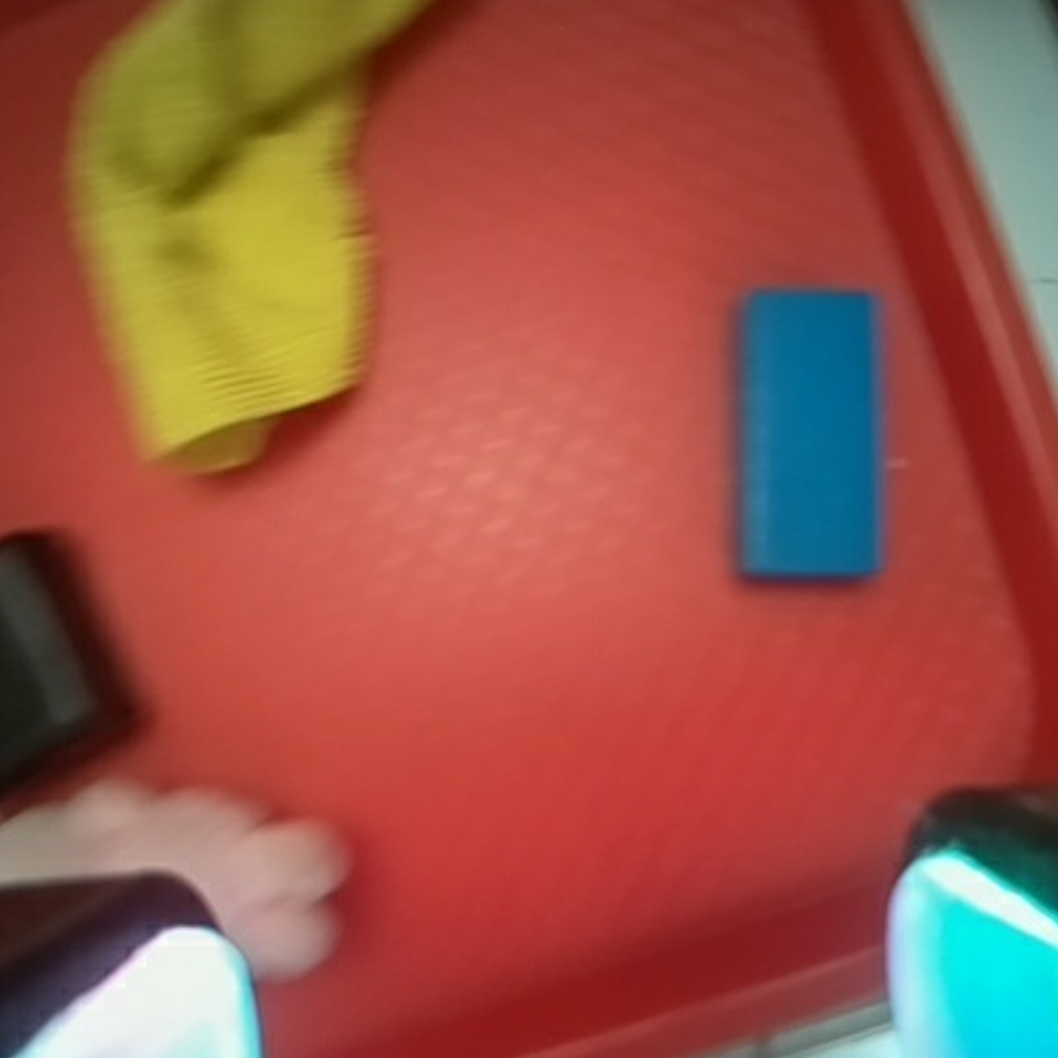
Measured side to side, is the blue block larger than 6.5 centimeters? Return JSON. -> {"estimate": false}
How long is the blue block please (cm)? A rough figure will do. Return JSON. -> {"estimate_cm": 6}
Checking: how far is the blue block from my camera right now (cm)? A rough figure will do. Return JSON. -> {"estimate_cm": 19}
